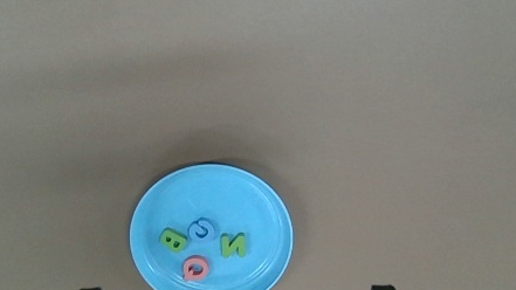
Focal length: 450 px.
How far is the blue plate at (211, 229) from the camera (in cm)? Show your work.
Real size ≈ 19.6 cm
Edges: (130, 237), (291, 237)
Size in pixels = 291 - 130 = 161 px
Distance from the camera = focal length * real size / size in pixels = 450 * 19.6 / 161 = 54.8 cm
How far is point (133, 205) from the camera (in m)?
0.56
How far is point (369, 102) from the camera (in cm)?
53.9
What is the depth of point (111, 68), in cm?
51.7
